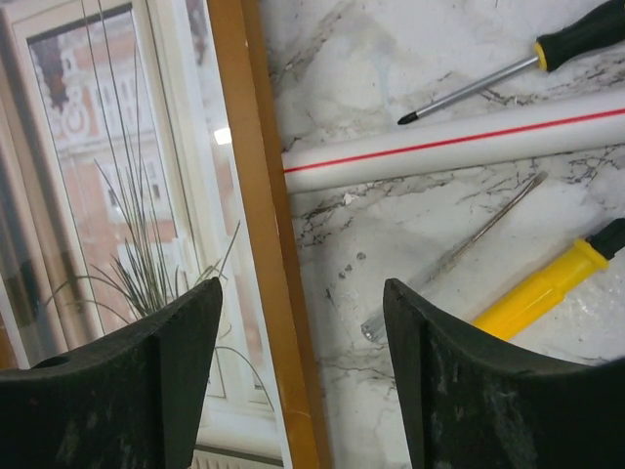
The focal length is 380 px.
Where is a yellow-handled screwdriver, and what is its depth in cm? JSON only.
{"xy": [537, 293], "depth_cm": 19.9}
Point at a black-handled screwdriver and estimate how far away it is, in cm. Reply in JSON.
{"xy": [576, 44], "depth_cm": 17.6}
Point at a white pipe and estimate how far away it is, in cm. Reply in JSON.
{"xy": [449, 147], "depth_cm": 19.1}
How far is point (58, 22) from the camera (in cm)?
25.5
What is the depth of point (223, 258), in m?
0.253
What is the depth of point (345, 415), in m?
0.266
